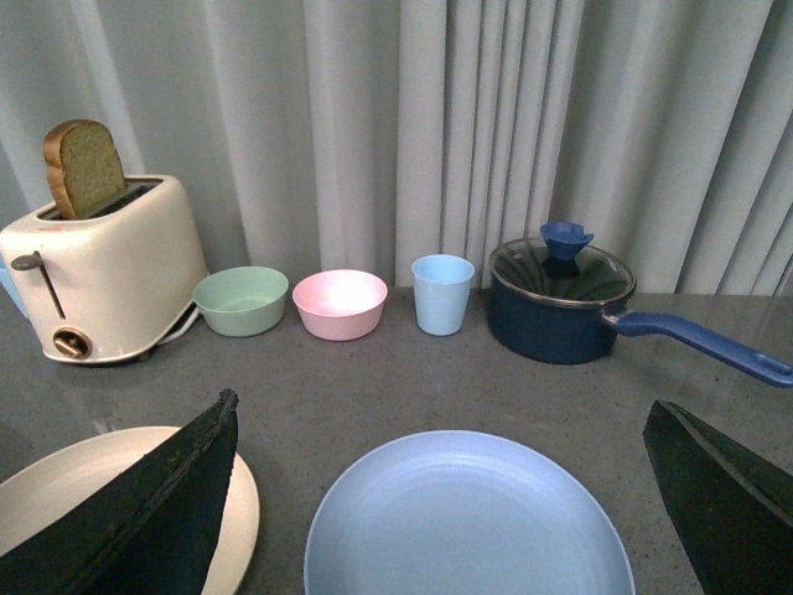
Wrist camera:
### Would moving the gripper left take it toward the light blue plate at (470, 522)? True or false?
false

### To reach the long handle at (700, 343), which way would the light blue plate at (470, 522) need to slide across the image, right or left?
right

### For moving the light blue plate at (470, 522) to the long handle at (700, 343), state the direction in the image: up or down.
up

